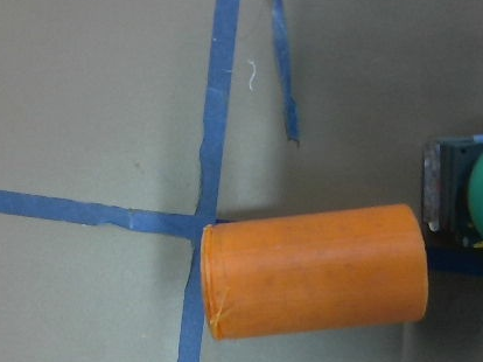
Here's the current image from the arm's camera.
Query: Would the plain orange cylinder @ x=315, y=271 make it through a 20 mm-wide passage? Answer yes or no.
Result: no
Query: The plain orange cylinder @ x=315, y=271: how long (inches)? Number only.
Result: 3.2
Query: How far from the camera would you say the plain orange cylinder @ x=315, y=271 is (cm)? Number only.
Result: 19.4
